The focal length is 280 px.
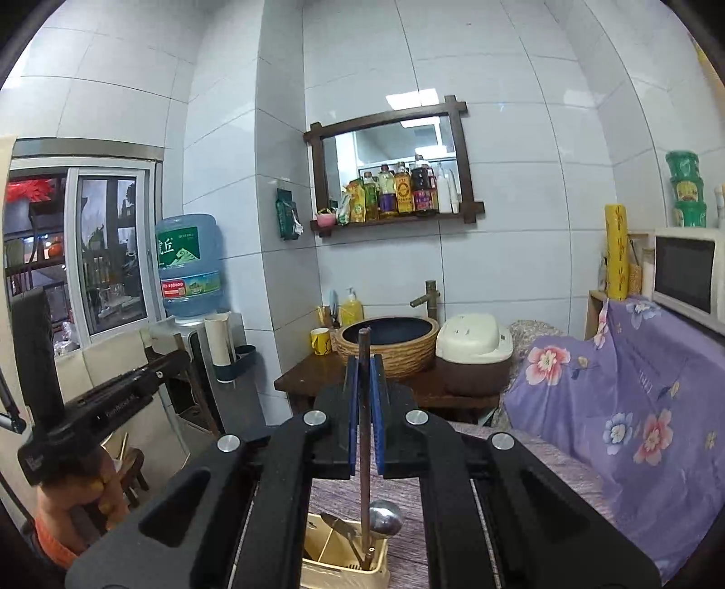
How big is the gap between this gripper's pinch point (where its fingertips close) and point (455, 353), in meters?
0.66

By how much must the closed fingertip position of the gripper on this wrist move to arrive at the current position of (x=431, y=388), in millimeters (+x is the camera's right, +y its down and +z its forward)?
(213, 266, 694)

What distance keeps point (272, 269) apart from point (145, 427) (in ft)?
2.97

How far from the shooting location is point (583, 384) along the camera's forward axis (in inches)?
23.18

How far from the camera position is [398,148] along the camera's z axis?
1.13m

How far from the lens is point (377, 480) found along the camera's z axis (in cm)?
47.3

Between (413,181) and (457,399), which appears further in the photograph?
(413,181)

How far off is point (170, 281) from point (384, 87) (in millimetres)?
1264

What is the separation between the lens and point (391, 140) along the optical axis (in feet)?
3.72

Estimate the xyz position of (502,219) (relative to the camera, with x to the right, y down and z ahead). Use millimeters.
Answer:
(581, -303, 1039)

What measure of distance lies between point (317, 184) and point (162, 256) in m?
0.78

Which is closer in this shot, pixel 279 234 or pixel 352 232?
pixel 279 234

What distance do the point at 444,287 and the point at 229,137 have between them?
44.44 inches

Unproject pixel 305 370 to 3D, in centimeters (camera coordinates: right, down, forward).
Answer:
(-23.2, 31.5, 107.3)

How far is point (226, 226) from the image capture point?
1.01m

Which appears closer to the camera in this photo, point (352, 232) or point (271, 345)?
point (271, 345)

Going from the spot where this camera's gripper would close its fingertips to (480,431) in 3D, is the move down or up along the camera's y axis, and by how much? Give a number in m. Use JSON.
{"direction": "down", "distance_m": 0.296}

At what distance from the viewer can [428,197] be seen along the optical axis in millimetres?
1013

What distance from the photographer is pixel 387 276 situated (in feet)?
4.11

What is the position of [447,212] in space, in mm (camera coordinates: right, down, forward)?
(333, -315, 1036)

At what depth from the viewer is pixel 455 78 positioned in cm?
95.6

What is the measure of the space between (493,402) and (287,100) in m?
1.49

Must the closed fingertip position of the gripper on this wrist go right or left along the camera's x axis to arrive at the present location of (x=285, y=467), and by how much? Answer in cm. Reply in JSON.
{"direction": "left", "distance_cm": 2.0}

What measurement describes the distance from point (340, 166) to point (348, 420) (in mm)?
1335

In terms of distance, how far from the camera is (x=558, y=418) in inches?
23.24
